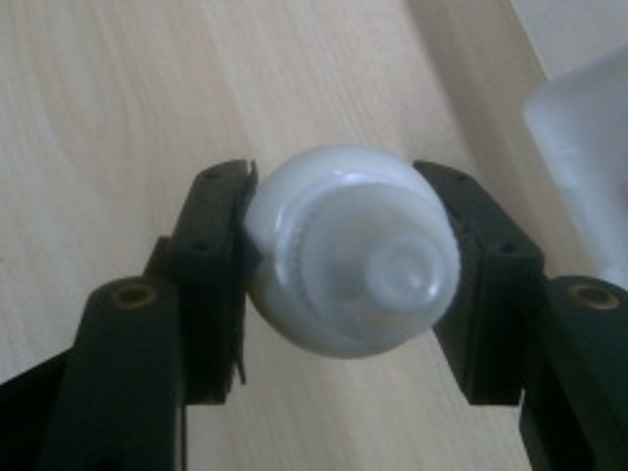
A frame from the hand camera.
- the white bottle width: 0.03 meters
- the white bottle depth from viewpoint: 0.07 meters
